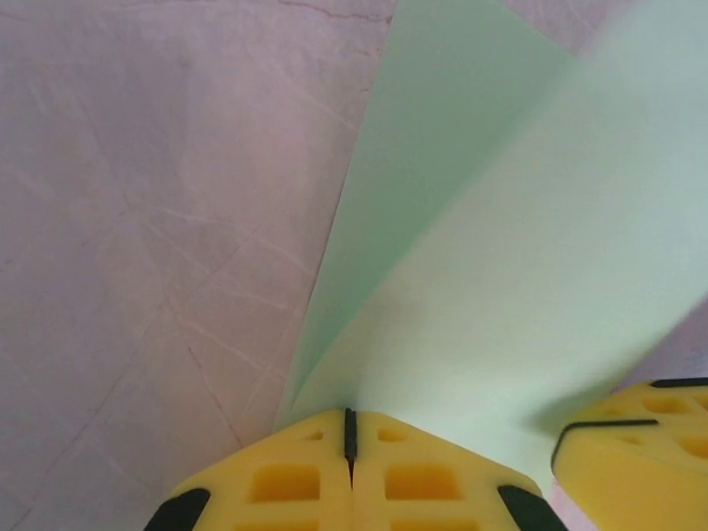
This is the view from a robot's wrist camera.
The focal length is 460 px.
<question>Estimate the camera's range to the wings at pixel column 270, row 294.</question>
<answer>not in frame</answer>
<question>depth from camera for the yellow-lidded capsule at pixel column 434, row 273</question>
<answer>yellow-lidded capsule not visible</answer>
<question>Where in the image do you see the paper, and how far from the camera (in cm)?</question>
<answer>column 505, row 275, 10.6 cm</answer>
